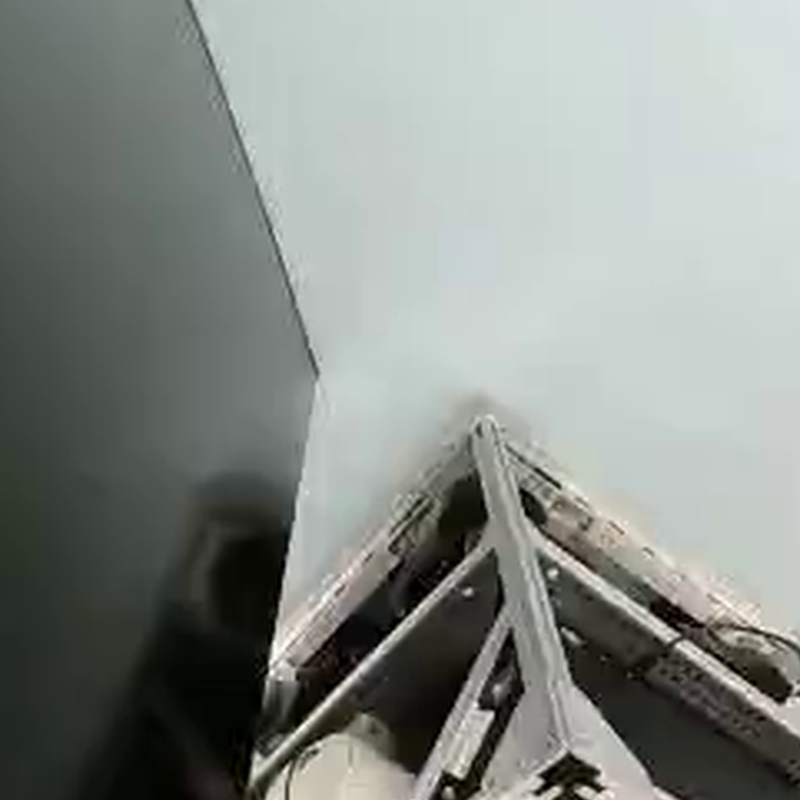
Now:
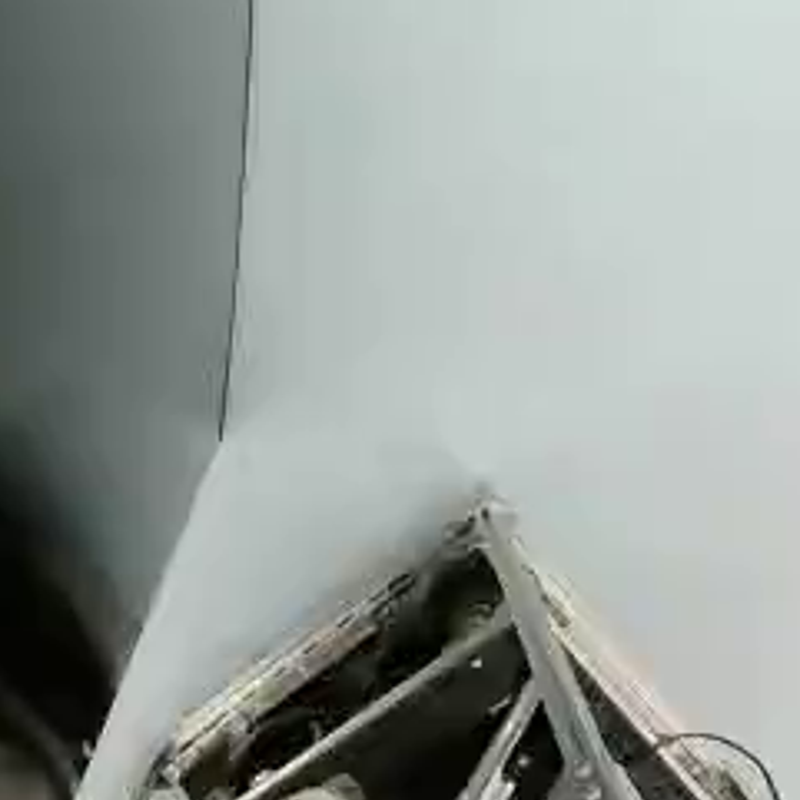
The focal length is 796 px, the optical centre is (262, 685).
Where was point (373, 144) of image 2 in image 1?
[296, 71]
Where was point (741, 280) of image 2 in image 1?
[724, 116]
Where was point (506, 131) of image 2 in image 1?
[430, 20]
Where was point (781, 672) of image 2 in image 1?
out of view
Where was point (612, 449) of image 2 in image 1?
[615, 330]
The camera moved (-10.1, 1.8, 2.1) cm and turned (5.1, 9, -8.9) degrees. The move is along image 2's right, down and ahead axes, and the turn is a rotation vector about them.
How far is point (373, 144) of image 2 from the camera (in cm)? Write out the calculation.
Same point in image 1: (296, 71)
Lens distortion: small
With the camera's turn undone = (296, 71) rotated by (-5.1, -9, 8.9) degrees = (256, 181)
Parallax in x = 256 - 373 = -117 px
Pixels from centre = 256 - 262 = -6 px
Depth = (focal length * move right - pixels from centre * move ahead) / parallax = (796 * (-10.1) - (-6) * 2.1) / (-117) = (-8039.6 - (-12.6)) / (-117) = -8027 / (-117) = 68.6 cm
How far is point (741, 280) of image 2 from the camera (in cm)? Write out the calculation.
Same point in image 1: (724, 116)
Lens distortion: too large to triangulate
Estimated depth: about 72.4 cm
